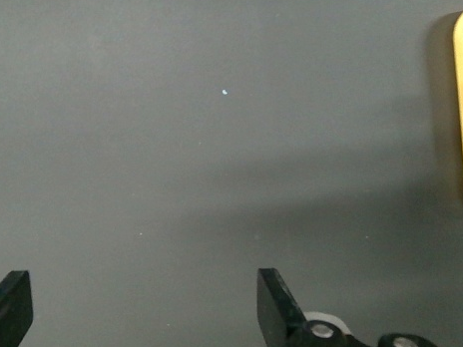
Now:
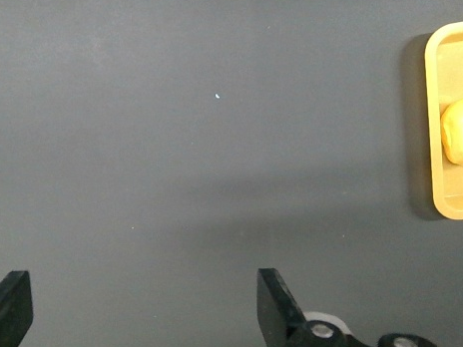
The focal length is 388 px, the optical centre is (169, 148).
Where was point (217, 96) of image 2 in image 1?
[224, 92]
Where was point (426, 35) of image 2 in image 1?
[456, 14]
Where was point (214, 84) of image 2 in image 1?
[220, 79]
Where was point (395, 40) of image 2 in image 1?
[419, 21]
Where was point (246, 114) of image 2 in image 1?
[256, 109]
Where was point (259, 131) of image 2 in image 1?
[271, 127]
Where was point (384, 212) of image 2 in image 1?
[411, 210]
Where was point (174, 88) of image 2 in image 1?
[177, 85]
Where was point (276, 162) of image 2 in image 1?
[291, 159]
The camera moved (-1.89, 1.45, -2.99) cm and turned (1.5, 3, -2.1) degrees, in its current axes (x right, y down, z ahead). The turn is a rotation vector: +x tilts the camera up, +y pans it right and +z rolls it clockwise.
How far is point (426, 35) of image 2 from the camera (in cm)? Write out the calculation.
Same point in image 1: (456, 14)
Lens distortion: small
Corrected for the turn = (456, 14) rotated by (-1.5, -3, 2.1) degrees = (428, 40)
Disparity in y = 40 - 35 = 5 px, too small to triangulate
Depth by eye ≈ 51.7 cm
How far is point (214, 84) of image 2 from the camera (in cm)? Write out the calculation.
Same point in image 1: (220, 79)
Lens distortion: small
Corrected for the turn = (220, 79) rotated by (-1.5, -3, 2.1) degrees = (202, 91)
Disparity in x = 202 - 214 = -12 px
Pixels from centre = 202 - 169 = 33 px
Depth = (focal length * move right - pixels from centre * move ahead) / disparity = (388 * (-1.89) - 33 * (-2.99)) / (-12) = (-733.32 - (-98.67)) / (-12) = -634.65 / (-12) = 52.9 cm
